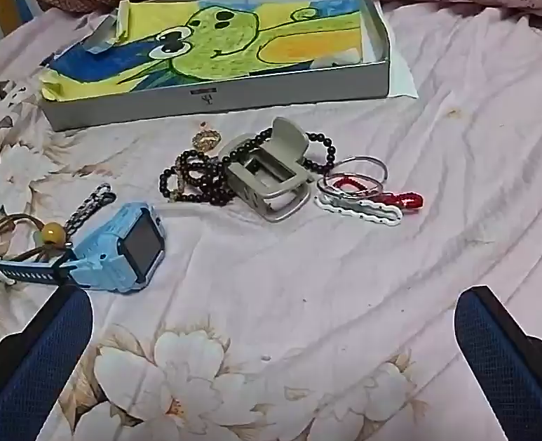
What distance separates the spot at <1, 301> from the spot at <519, 433>? In m, please. Answer: 0.285 metres.
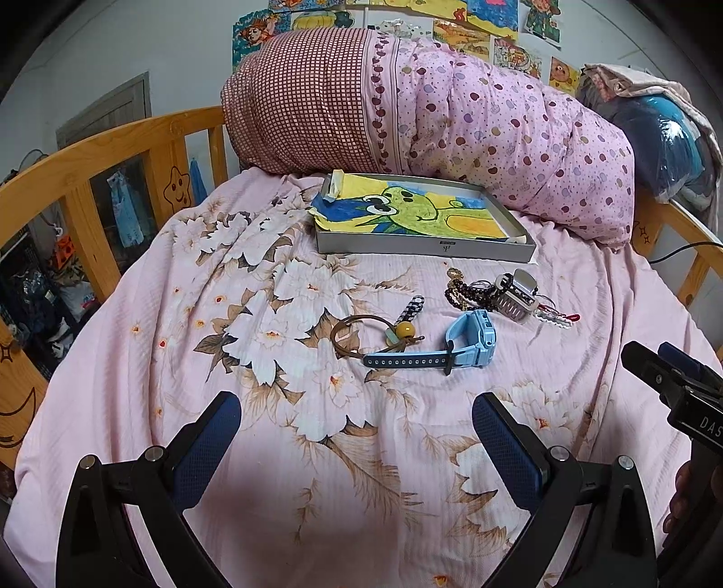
What distance separates the spot at <433, 109> from the spot at <525, 190>? In m, please. Answer: 0.257 metres.
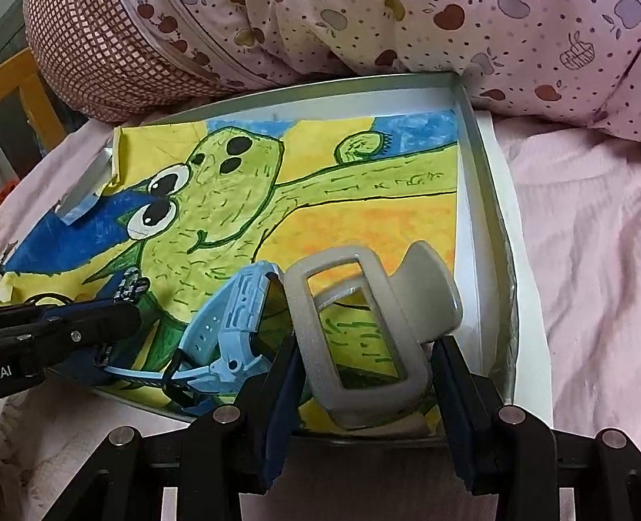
What distance separates the spot at <112, 215> from the spot at <318, 115>? In m, please. Answer: 0.209 metres.
